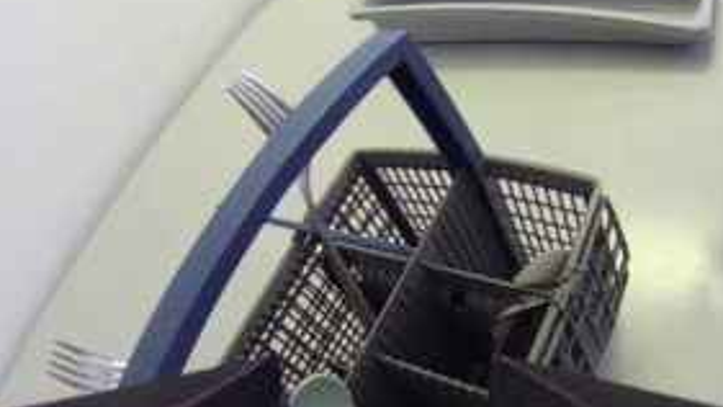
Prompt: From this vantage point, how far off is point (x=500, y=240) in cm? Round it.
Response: 31 cm.

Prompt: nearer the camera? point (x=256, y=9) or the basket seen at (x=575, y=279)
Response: The basket seen at (x=575, y=279).

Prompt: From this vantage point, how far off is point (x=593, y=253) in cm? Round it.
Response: 24 cm.

